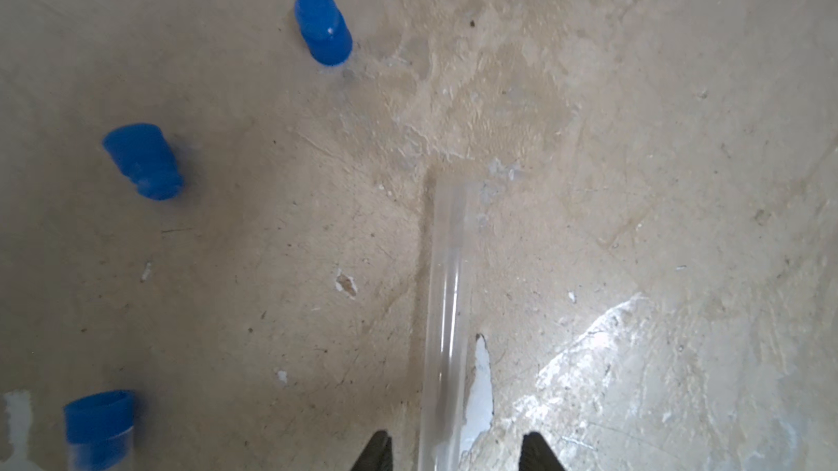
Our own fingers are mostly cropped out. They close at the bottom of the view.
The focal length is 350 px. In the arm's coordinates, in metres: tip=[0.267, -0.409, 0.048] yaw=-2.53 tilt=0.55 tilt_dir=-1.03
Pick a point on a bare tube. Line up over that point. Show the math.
Bare tube: pixel (446, 337)
Where the gripper would land: (454, 410)
Error right in the image ≈ -0.002 m
Error up in the image ≈ 0.025 m
Image right, in the arm's axes = (cos(yaw), sin(yaw)) = (cos(-2.53), sin(-2.53)) = (-0.819, -0.574)
Image up, in the arm's axes = (-sin(yaw), cos(yaw)) = (0.574, -0.819)
Move = error right × image right + error up × image up = -0.002 × (-0.819, -0.574) + 0.025 × (0.574, -0.819) = (0.016, -0.019) m
Goal = tip + move = (0.267, -0.409) + (0.016, -0.019) = (0.283, -0.428) m
Length of the move = √(0.016² + (-0.019)²) = 0.025 m
Lined up before the move (within 0.02 m)? 0.025 ≥ 0.02, so no
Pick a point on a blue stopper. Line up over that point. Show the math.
Blue stopper: pixel (315, 11)
Where the gripper would land: (454, 410)
Error right in the image ≈ -0.045 m
Error up in the image ≈ 0.126 m
Image right, in the arm's axes = (cos(yaw), sin(yaw)) = (cos(-2.53), sin(-2.53)) = (-0.819, -0.574)
Image up, in the arm's axes = (-sin(yaw), cos(yaw)) = (0.574, -0.819)
Move = error right × image right + error up × image up = -0.045 × (-0.819, -0.574) + 0.126 × (0.574, -0.819) = (0.109, -0.077) m
Goal = tip + move = (0.267, -0.409) + (0.109, -0.077) = (0.376, -0.486) m
Length of the move = √(0.109² + (-0.077)²) = 0.133 m
Lined up before the move (within 0.02 m)? 0.133 ≥ 0.02, so no
